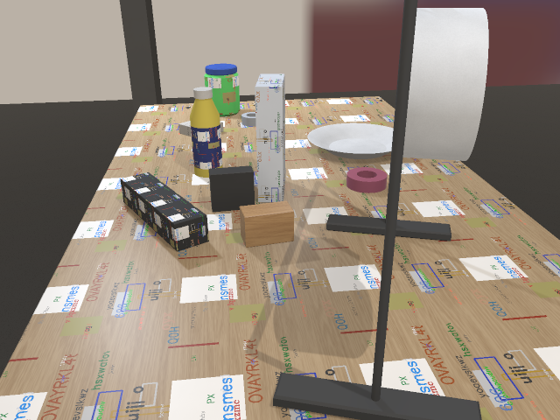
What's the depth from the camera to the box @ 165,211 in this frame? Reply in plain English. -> Roughly 67.0cm.
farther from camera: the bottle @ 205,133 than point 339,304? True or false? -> True
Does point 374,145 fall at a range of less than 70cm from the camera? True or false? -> False
